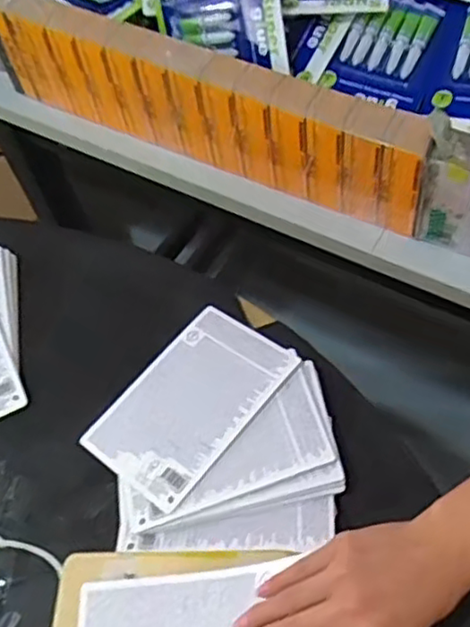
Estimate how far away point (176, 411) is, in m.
0.581
